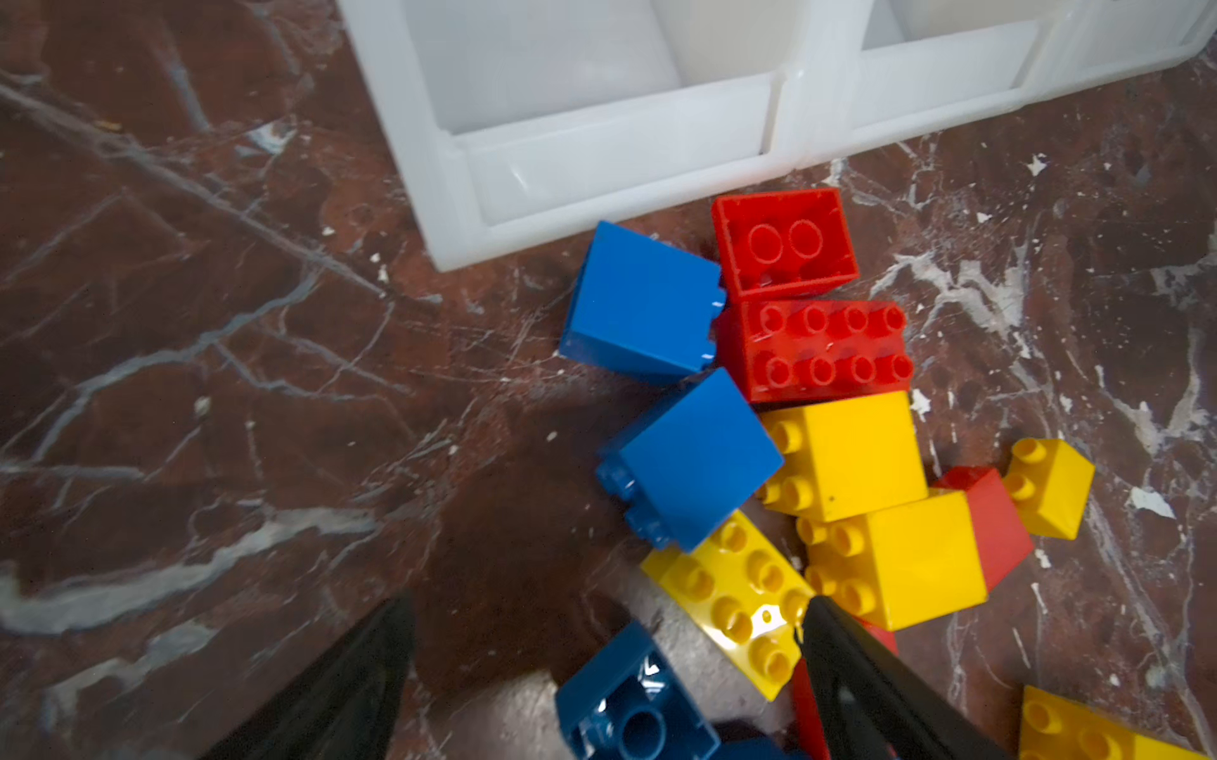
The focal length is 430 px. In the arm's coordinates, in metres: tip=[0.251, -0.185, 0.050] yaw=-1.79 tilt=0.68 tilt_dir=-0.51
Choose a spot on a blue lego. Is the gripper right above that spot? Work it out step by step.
Blue lego: at (632, 707)
Where the gripper would land: (571, 574)
Error right in the image ≈ 0.014 m
Error up in the image ≈ -0.028 m
Image right, in the arm's axes = (cos(yaw), sin(yaw)) = (cos(-1.79), sin(-1.79)) = (-0.217, -0.976)
Image up, in the arm's axes = (-sin(yaw), cos(yaw)) = (0.976, -0.217)
Move = error right * image right + error up * image up = 0.014 * (-0.217, -0.976) + (-0.028) * (0.976, -0.217) = (-0.030, -0.008) m
New position = tip + move = (0.251, -0.185) + (-0.030, -0.008) = (0.221, -0.193) m
Distance to move = sqrt((-0.030)^2 + (-0.008)^2) = 0.031 m
Lined up (within 0.02 m)? 0.031 >= 0.02, so no
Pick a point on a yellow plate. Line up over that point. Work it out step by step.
Yellow plate: at (731, 596)
Where the gripper would land: (571, 574)
Error right in the image ≈ 0.046 m
Error up in the image ≈ -0.003 m
Image right, in the arm's axes = (cos(yaw), sin(yaw)) = (cos(-1.79), sin(-1.79)) = (-0.217, -0.976)
Image up, in the arm's axes = (-sin(yaw), cos(yaw)) = (0.976, -0.217)
Move = error right * image right + error up * image up = 0.046 * (-0.217, -0.976) + (-0.003) * (0.976, -0.217) = (-0.013, -0.044) m
New position = tip + move = (0.251, -0.185) + (-0.013, -0.044) = (0.238, -0.229) m
Distance to move = sqrt((-0.013)^2 + (-0.044)^2) = 0.046 m
Lined up before moving (within 0.02 m)? 0.046 >= 0.02, so no
